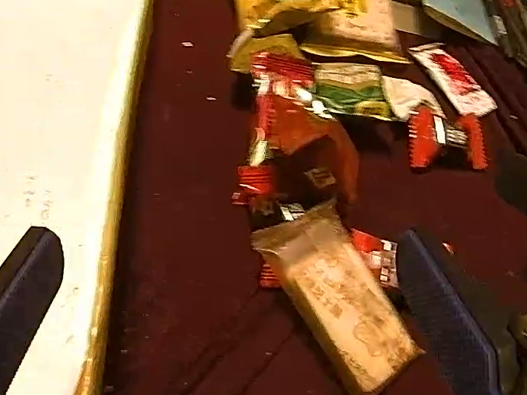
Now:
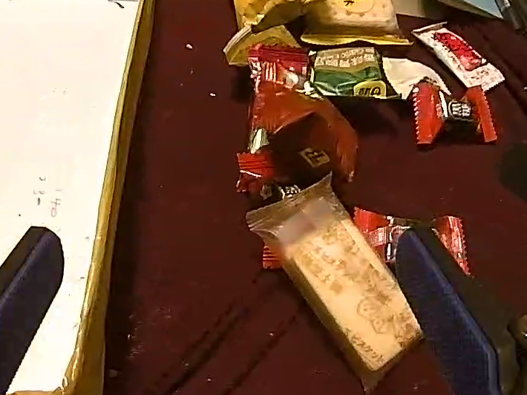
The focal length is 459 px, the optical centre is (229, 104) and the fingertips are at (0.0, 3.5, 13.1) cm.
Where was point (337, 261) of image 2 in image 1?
[338, 284]
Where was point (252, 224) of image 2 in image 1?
[256, 243]
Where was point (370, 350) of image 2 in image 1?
[365, 372]
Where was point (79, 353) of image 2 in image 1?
[88, 379]
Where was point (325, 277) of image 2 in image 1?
[326, 300]
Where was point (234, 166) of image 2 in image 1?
[235, 180]
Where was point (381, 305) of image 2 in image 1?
[376, 329]
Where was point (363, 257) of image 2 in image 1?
[362, 281]
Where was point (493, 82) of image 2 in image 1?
[485, 109]
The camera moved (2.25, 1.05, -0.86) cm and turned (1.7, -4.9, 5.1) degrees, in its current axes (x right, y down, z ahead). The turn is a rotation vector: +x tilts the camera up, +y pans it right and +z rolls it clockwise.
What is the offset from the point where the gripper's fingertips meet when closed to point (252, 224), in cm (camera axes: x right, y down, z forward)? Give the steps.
Match in image 1: (256, 243)
Lens distortion: small
Without the rotation = (256, 243) rotated by (-1.7, 4.9, -5.1) degrees = (309, 255)
Shift in x = 309 − 252 = 57 px
Pixels from centre = 309 − 229 = 80 px
Depth = (focal length × move right − pixels from centre × move ahead) ÷ shift = (459 × 2.25 − 80 × (-0.86)) ÷ 57 = (1032.75 − (-68.8)) ÷ 57 = 1101.55 ÷ 57 = 19.3 cm
Right of the camera ≈ 1.0 cm
Down from the camera ≈ 5.2 cm
Offset = (right, down, depth) − fingertips = (1.0, 5.2, 19.3) − (0.0, 3.5, 13.1) = (1.0, 1.7, 6.2) cm
Between the fingers? no
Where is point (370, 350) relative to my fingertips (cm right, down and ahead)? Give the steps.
Match in image 1: (365, 372)
Lens distortion: too large to triangulate
Estimated depth ≈ 15.8 cm
Right of the camera ≈ 5.6 cm
Down from the camera ≈ 9.8 cm
Offset = (right, down, depth) − fingertips = (5.6, 9.8, 15.8) − (0.0, 3.5, 13.1) = (5.6, 6.3, 2.7) cm
Between the fingers? no
